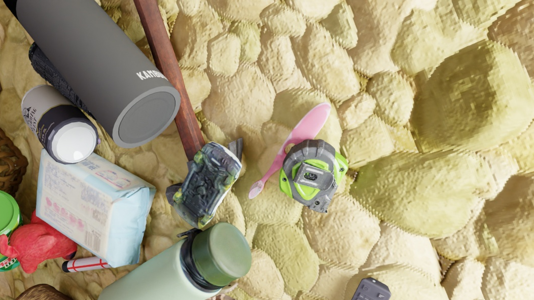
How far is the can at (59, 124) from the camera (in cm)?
59.4
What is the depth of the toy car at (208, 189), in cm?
49.5
